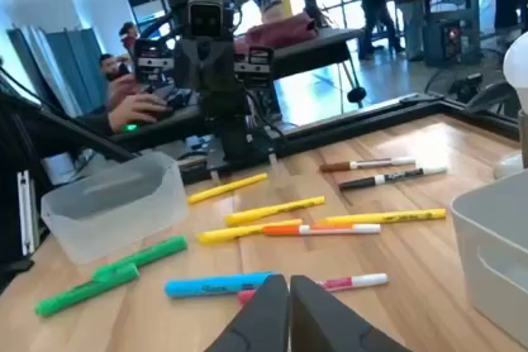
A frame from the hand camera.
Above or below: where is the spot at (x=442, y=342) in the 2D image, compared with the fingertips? below
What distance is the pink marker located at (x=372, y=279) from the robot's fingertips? about 269 millimetres
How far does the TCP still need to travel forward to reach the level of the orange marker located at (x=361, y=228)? about 310 millimetres
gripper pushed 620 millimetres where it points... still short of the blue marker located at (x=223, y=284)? no
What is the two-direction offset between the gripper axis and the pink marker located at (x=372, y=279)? right: 96 millimetres and down: 116 millimetres
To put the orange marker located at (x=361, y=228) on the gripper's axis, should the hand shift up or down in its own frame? down
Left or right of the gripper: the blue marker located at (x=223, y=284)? left
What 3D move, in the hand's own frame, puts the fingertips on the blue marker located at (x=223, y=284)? left: 37 millimetres, down: 142 millimetres and forward: 260 millimetres
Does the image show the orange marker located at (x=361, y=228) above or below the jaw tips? above
